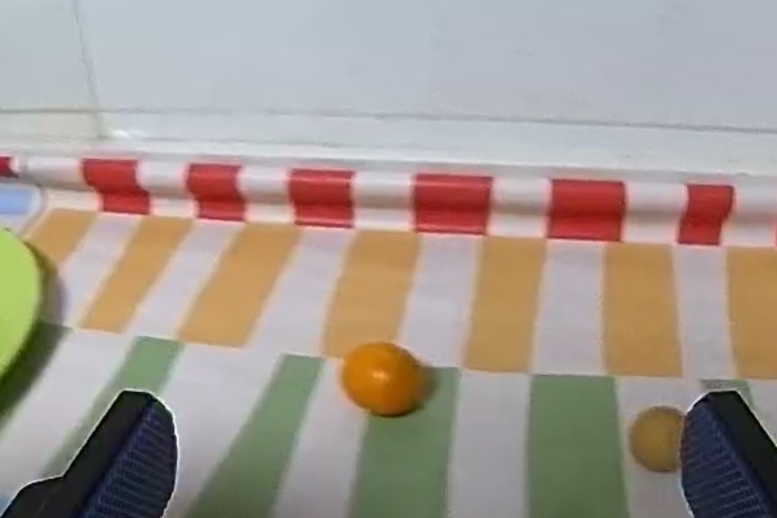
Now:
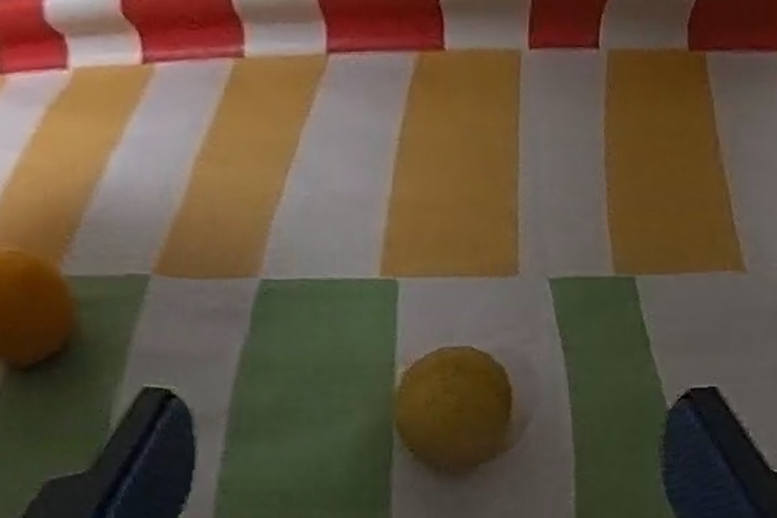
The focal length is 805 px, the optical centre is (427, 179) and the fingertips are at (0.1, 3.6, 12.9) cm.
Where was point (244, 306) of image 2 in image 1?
[524, 386]
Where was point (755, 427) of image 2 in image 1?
out of view
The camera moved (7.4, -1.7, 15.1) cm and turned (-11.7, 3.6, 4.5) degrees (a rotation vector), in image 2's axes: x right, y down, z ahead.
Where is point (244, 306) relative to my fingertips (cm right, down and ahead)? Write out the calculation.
Match in image 1: (524, 386)
Lens distortion: small
Corrected for the turn = (524, 386) rotated by (11.7, -3.6, -4.5) degrees = (480, 211)
Disparity in x = 480 - 244 = 236 px
Pixels from centre = 480 - 427 = 53 px
Depth = (focal length × move right - pixels from centre × move ahead) / disparity = (805 × 7.4 - 53 × 15.1) / 236 = (5957 - 800.3) / 236 = 5156.7 / 236 = 21.9 cm
Right of the camera ≈ -5.1 cm
Down from the camera ≈ 3.6 cm
Offset = (right, down, depth) - fingertips = (-5.1, 3.6, 21.9) - (0.1, 3.6, 12.9) = (-5.2, 0.0, 9.0) cm
Is that point where the fingertips would close? no
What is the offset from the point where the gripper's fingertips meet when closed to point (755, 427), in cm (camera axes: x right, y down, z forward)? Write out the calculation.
Match in image 1: out of view, so can't triangulate
Depth ≈ 17.2 cm
Right of the camera ≈ 7.7 cm
Down from the camera ≈ 5.9 cm
Offset = (right, down, depth) - fingertips = (7.7, 5.9, 17.2) - (0.1, 3.6, 12.9) = (7.6, 2.3, 4.3) cm
Is that point where the fingertips would close? no
